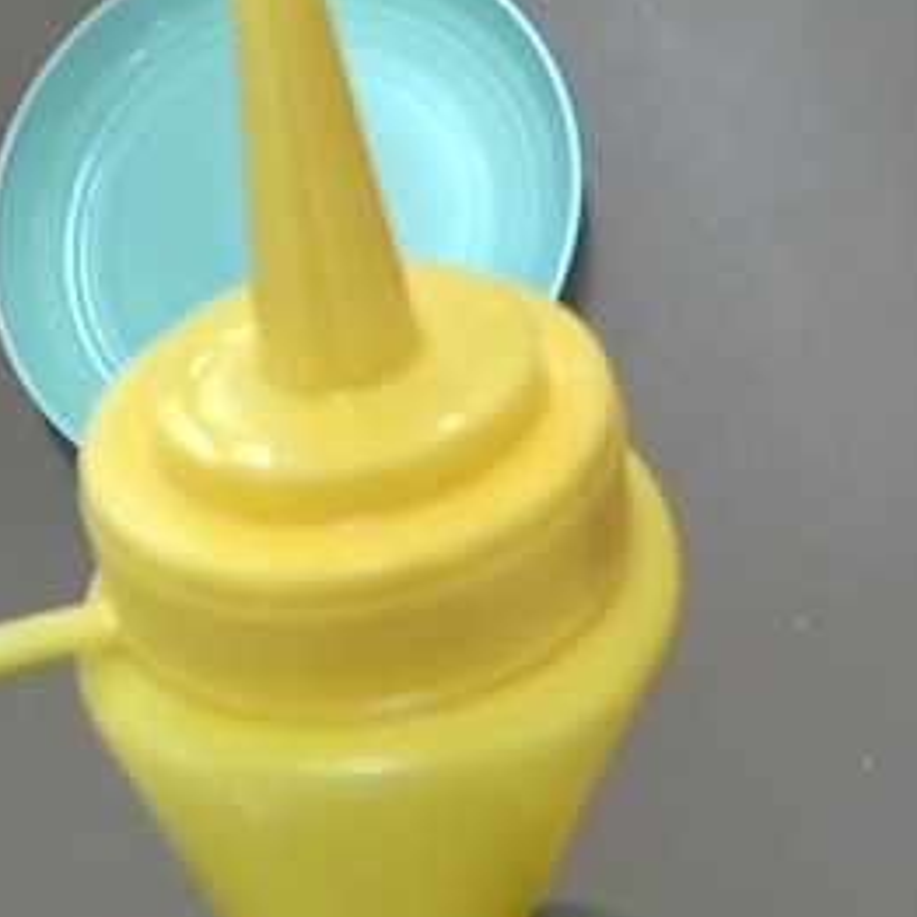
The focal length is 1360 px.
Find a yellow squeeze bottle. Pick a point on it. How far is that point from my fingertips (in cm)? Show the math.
Where the fingertips would meet: pixel (468, 856), depth ≈ 16.4 cm
Yellow squeeze bottle: pixel (390, 582), depth ≈ 8.9 cm
Forward = object depth - fingertip depth = 8.9 - 16.4 = -7.5 cm
Right of the fingertips ≈ 0.0 cm
Down from the fingertips ≈ -4.5 cm
Straight-line distance = √(forward² + right² + down²) = √((-7.5)² + 0.0² + (-4.5)²) = 8.7 cm
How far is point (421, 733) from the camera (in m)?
0.094
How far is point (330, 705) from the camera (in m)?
0.093
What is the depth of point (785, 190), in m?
0.438
